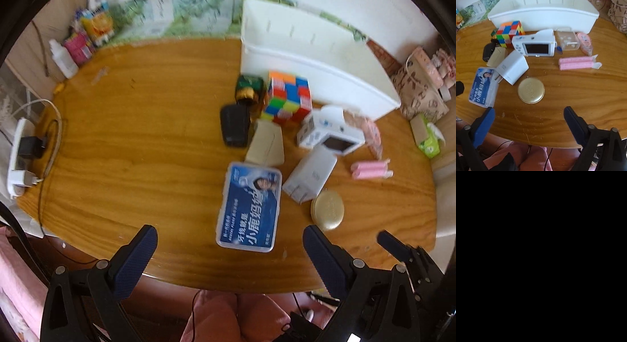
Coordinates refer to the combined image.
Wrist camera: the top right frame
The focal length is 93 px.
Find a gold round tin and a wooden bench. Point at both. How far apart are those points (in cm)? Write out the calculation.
Gold round tin: at (531, 90), depth ≈ 17.7 cm
Wooden bench: at (580, 93), depth ≈ 17.4 cm
Difference in the image plane ≈ 10.6 cm
Depth difference = 17.7 - 17.4 = 0.3 cm
Straight-line distance = √(difference in the image plane² + depth difference²) = √(10.6² + 0.3²) = 10.6 cm
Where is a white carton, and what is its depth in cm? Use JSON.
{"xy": [543, 18], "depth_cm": 19.4}
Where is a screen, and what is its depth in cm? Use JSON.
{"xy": [536, 47], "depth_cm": 18.3}
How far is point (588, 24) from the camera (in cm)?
17.9
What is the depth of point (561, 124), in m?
0.162
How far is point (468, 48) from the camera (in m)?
0.291
